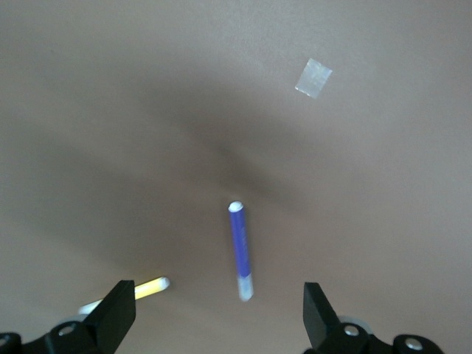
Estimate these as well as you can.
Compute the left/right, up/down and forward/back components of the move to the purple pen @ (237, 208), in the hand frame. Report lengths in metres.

0.009 meters right; 0.017 meters up; 0.158 meters forward

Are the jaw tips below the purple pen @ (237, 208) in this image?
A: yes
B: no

A

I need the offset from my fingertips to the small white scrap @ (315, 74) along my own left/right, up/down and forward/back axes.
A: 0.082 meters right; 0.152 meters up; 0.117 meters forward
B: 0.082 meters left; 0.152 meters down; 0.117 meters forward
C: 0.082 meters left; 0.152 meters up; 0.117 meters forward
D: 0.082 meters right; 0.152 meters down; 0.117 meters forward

A

